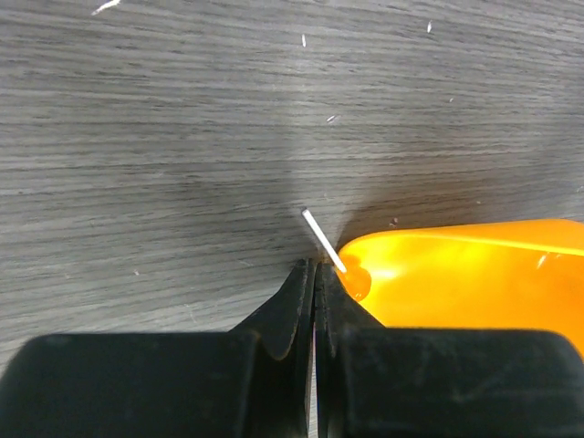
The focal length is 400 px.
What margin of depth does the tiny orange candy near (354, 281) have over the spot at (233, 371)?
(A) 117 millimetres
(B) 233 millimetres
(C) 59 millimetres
(A) 117 millimetres

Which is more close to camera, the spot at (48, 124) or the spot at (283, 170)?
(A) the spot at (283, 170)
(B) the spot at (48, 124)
(B) the spot at (48, 124)

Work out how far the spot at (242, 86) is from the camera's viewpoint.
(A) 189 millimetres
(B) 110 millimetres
(B) 110 millimetres

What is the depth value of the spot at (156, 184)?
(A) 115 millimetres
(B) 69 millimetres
(A) 115 millimetres

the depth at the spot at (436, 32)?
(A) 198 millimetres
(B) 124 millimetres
(B) 124 millimetres

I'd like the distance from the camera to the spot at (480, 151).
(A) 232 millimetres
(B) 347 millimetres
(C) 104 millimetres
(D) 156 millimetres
(D) 156 millimetres

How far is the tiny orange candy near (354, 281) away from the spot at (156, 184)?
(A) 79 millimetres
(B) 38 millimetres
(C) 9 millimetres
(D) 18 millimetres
(A) 79 millimetres

